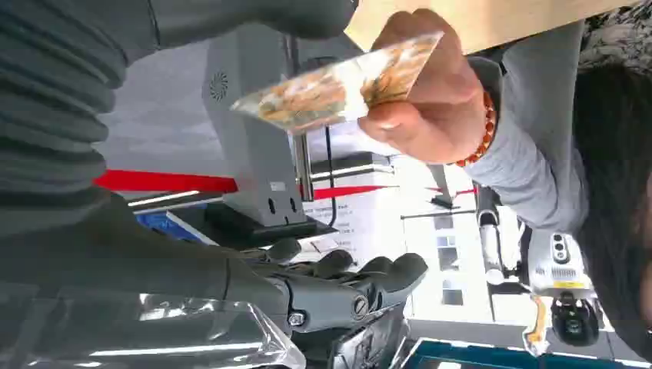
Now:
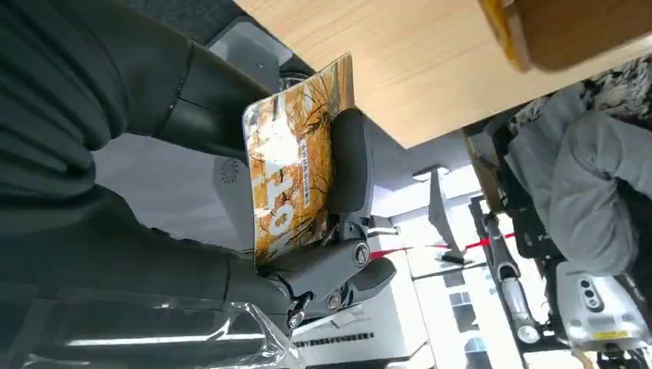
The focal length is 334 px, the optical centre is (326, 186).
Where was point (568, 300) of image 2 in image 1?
[538, 250]
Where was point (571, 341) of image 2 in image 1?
[532, 287]
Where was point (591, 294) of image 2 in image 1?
[561, 248]
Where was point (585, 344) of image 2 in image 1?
[544, 290]
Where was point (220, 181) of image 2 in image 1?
[209, 96]
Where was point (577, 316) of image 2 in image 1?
[542, 265]
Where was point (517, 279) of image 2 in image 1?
[495, 226]
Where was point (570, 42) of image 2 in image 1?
out of view
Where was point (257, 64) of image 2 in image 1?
out of view
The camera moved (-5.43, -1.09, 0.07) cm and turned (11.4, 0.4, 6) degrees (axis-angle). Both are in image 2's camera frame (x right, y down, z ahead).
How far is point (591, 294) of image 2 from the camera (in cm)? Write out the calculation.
Match in image 1: (561, 248)
Lens distortion: small
Corrected for the turn = (561, 248) rotated by (-11.4, -0.4, -6) degrees = (578, 293)
Parallax in x = 578 - 591 = -13 px
Pixels from centre = 578 - 326 = 252 px
Depth = (focal length · move right - pixels from centre · move ahead) / parallax = (334 · (-5.43) - 252 · 0.07) / (-13) = (-1813.62 - 17.64) / (-13) = -1831.26 / (-13) = 140.9 cm
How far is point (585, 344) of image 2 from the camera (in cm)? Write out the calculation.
Match in image 1: (544, 290)
Lens distortion: small
Corrected for the turn = (544, 290) rotated by (-11.4, -0.4, -6) degrees = (572, 342)
Parallax in x = 572 - 585 = -13 px
Pixels from centre = 572 - 326 = 246 px
Depth = (focal length · move right - pixels from centre · move ahead) / parallax = (334 · (-5.43) - 246 · 0.07) / (-13) = (-1813.62 - 17.22) / (-13) = -1830.84 / (-13) = 140.8 cm
